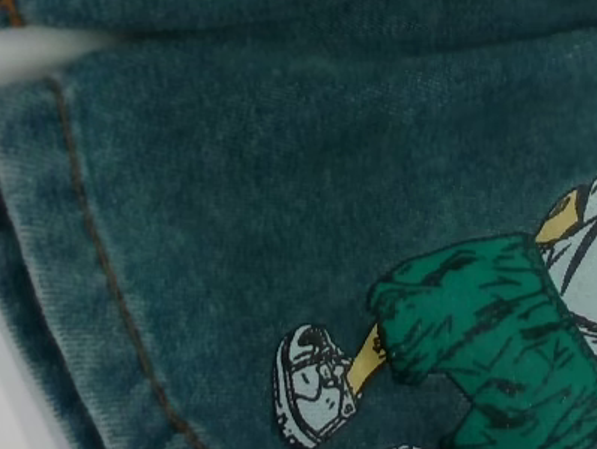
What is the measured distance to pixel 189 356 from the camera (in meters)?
0.195

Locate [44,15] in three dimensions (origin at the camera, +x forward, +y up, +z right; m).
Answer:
(0.192, 0.043, -0.053)

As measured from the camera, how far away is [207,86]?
0.205 m

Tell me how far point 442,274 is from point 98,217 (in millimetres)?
86

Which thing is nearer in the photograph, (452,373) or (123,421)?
(123,421)

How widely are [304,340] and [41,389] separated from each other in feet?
0.192

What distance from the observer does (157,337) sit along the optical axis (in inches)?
7.59

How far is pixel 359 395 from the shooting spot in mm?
212

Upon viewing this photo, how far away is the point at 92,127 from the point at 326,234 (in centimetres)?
6.0

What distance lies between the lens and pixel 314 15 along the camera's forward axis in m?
0.220

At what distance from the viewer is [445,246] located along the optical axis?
0.228 metres

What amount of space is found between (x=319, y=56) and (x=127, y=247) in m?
0.066

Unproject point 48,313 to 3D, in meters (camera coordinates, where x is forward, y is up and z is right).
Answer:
(0.183, -0.018, -0.050)

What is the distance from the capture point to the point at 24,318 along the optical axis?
0.607 feet

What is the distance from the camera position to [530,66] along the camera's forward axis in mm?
241

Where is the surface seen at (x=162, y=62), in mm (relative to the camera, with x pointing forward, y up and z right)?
(201, 36, -30)

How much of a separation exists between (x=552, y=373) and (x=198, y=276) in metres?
0.097

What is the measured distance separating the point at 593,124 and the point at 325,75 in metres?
0.083

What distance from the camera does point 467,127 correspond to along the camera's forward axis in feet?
0.770
